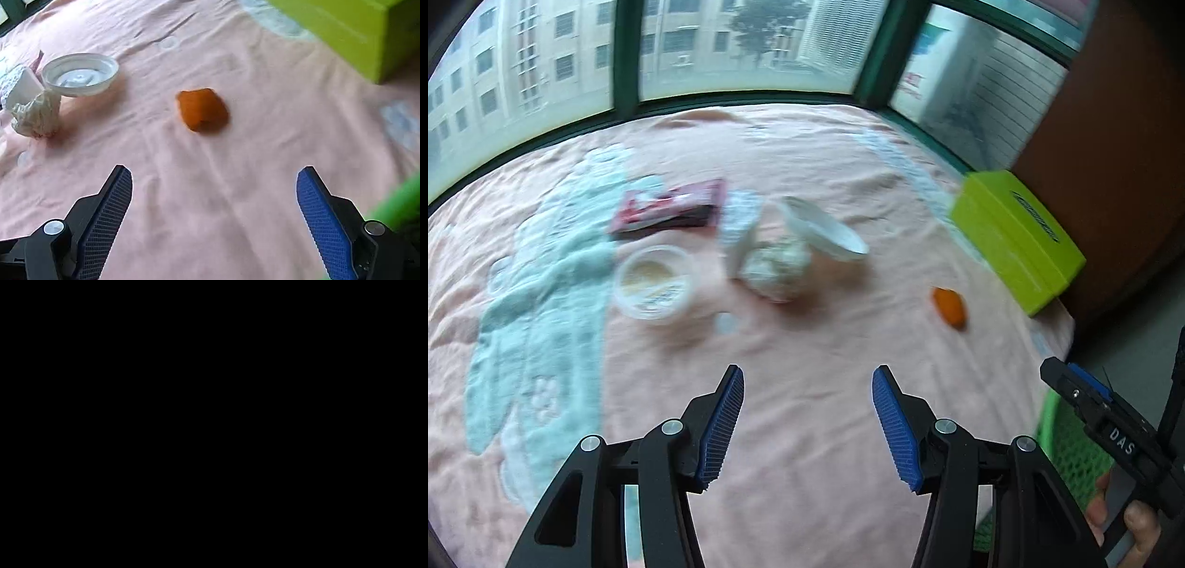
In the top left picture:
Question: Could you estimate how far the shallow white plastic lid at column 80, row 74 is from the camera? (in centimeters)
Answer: ~32.0cm

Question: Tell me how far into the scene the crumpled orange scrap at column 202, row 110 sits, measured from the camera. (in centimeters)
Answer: ~24.4cm

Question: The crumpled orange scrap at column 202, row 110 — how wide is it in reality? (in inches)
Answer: ~1.7in

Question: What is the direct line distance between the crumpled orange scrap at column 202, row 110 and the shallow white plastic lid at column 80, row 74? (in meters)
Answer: ~0.174m

